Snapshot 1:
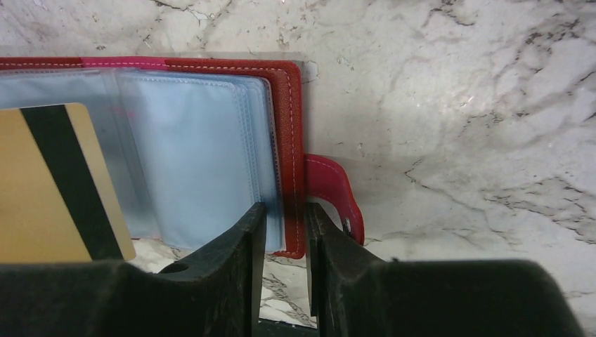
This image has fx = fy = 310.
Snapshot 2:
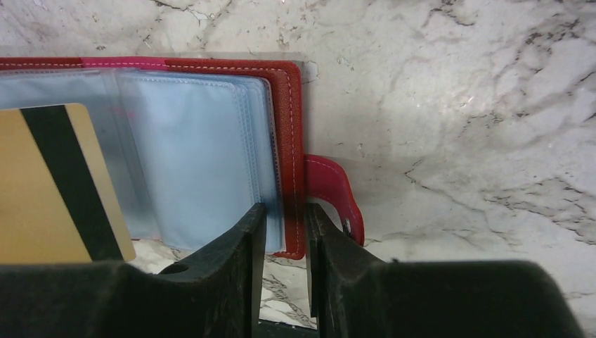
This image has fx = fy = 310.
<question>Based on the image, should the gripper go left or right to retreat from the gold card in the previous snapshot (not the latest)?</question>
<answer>Right.</answer>
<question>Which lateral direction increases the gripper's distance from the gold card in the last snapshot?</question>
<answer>Right.</answer>
